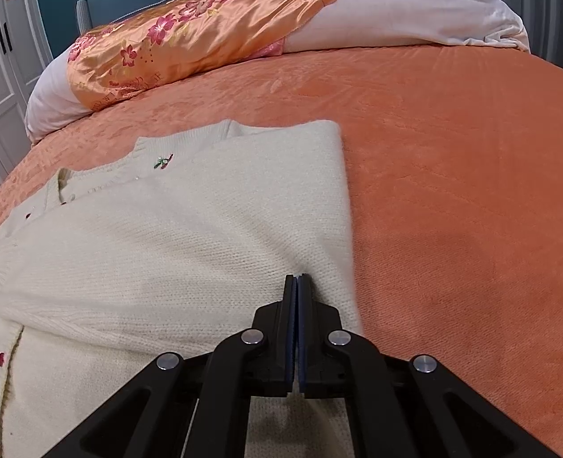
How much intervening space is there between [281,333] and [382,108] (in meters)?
0.23

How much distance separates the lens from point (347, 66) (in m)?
0.36

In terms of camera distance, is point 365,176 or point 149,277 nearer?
point 149,277

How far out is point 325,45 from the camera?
486 millimetres

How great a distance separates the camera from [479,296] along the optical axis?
0.10 metres

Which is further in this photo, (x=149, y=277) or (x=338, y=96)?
(x=338, y=96)

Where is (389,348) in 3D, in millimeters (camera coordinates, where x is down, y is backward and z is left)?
(47, -93, -41)

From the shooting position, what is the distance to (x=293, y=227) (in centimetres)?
13.2

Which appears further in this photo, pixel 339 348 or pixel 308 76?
pixel 308 76

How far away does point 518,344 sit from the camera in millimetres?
74

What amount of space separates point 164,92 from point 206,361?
56.8 centimetres

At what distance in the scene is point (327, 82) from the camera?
31.2 cm

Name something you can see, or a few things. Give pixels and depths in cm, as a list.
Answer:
- orange bed (500, 190): 13.2 cm
- floral pillow (194, 40): 48.7 cm

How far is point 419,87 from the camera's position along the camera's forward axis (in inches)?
10.47

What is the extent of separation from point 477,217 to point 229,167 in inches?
6.15

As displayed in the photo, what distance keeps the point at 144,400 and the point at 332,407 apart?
2.51 inches

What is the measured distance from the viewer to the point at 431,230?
4.97 inches

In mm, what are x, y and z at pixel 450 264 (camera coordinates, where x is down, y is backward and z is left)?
(18, -111, -79)
